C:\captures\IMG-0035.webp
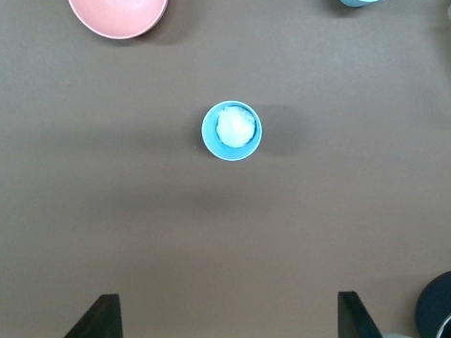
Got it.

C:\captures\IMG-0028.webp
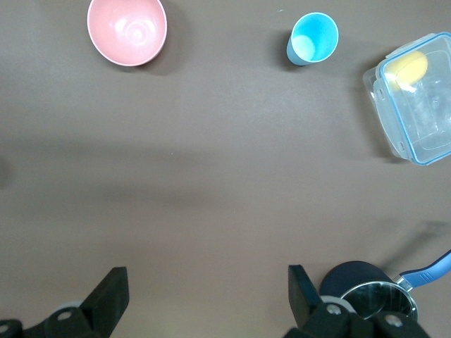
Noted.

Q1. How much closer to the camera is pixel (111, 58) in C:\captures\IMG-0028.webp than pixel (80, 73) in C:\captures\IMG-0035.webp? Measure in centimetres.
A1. 8.7 centimeters

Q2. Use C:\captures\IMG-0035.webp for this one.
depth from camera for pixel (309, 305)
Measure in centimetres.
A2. about 59.7 centimeters

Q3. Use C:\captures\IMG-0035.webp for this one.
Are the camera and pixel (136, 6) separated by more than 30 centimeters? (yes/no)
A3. yes

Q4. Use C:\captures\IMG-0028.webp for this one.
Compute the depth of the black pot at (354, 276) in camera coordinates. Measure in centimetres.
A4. about 54.5 centimeters

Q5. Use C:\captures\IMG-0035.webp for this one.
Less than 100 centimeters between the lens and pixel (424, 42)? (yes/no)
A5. yes

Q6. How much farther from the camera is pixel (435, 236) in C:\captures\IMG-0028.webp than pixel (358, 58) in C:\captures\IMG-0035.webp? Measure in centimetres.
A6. 8.3 centimeters

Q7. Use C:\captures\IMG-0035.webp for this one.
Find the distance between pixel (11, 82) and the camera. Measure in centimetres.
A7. about 57.5 centimeters

